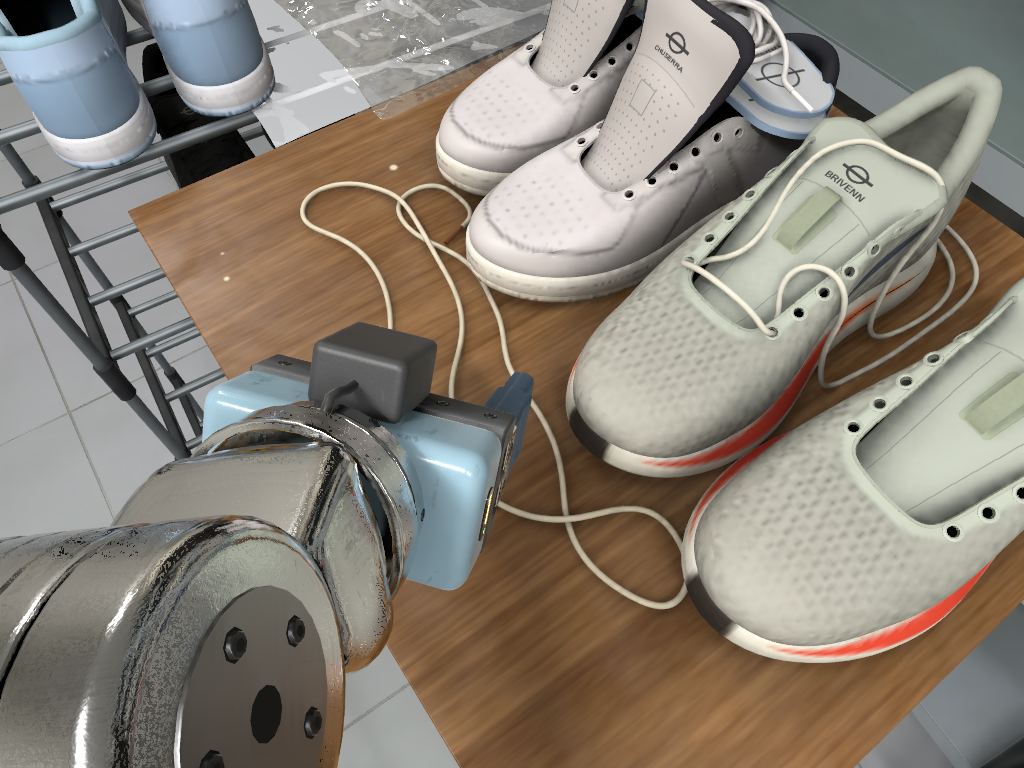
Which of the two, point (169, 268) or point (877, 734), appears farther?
point (169, 268)

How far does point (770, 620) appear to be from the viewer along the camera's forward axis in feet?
1.04

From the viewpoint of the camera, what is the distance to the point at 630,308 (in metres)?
0.40

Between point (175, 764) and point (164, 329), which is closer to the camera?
point (175, 764)

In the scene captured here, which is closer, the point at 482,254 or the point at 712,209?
the point at 482,254

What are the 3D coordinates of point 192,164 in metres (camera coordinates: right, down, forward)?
(-0.312, -0.214, 0.701)

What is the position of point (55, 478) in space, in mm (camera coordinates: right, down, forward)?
(-842, 174, 1325)

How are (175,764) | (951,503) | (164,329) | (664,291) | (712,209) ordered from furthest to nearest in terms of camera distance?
(164,329)
(712,209)
(664,291)
(951,503)
(175,764)

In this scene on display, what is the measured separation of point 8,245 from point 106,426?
96.7 cm

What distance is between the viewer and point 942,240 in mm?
514

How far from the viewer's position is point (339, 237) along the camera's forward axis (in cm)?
50.4

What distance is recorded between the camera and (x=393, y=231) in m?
0.51

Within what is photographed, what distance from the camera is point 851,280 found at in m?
0.37

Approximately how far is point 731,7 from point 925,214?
0.22 metres

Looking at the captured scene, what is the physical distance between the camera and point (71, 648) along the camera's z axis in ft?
0.33

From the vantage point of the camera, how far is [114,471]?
4.376ft

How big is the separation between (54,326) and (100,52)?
1.22m

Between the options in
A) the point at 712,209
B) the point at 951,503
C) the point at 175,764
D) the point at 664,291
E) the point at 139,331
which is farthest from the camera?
the point at 139,331

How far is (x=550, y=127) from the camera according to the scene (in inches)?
19.44

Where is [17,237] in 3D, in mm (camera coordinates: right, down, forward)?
(-1123, -333, 1632)

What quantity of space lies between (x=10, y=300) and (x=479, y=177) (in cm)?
147.6

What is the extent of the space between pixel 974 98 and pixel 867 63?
27.9cm

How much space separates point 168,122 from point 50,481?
90.8cm
